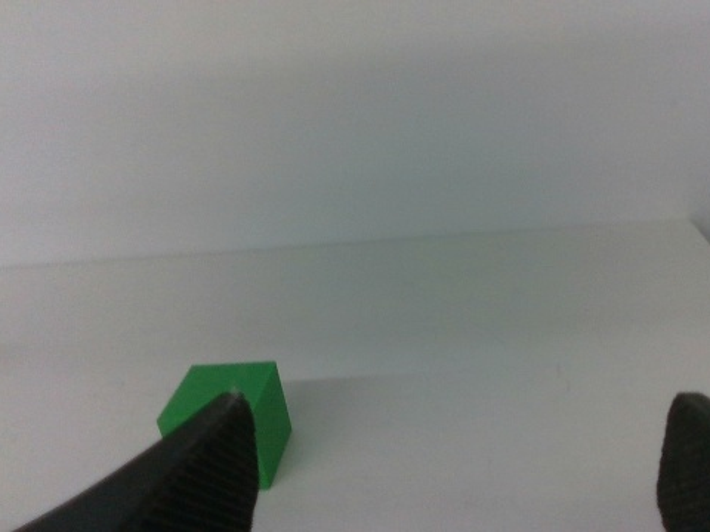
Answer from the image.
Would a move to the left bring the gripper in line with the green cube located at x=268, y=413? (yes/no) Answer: yes
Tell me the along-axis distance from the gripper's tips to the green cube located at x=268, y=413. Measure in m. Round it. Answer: approximately 0.22 metres
